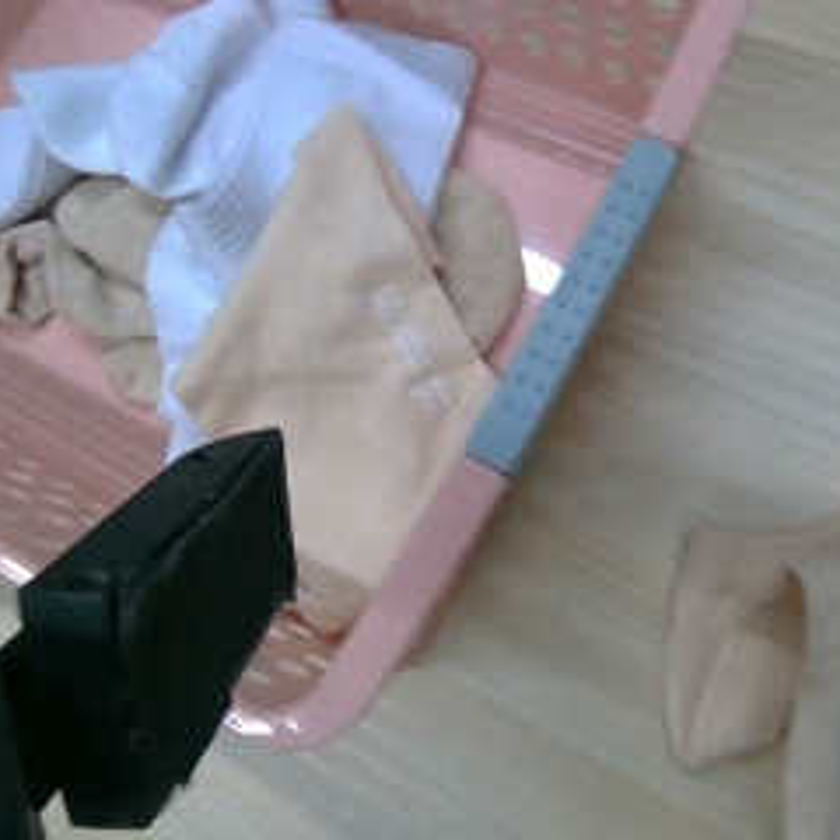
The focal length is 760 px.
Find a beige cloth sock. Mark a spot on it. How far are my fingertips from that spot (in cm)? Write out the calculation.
Where the fingertips would meet: at (594, 463), depth ≈ 11.2 cm
Beige cloth sock: at (337, 358), depth ≈ 22.1 cm
Forward = object depth − fingertip depth = 22.1 − 11.2 = 10.9 cm
Right of the fingertips ≈ -6.6 cm
Down from the fingertips ≈ -2.4 cm
Distance = √(forward² + right² + down²) = √(10.9² + (-6.6)² + (-2.4)²) = 13.0 cm
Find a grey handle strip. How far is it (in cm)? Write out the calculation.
Pixel: (505, 428)
Opposite edges: (489, 462), (662, 146)
Apparent size = √((662 − 489)² + (462 − 146)²) = 360 px
Real size ≈ 7.6 cm
Depth = focal length × real size ÷ apparent size = 760 × 7.6 ÷ 360 = 16.0 cm
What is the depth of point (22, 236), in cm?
25.4
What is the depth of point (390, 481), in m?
0.216
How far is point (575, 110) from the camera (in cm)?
25.8
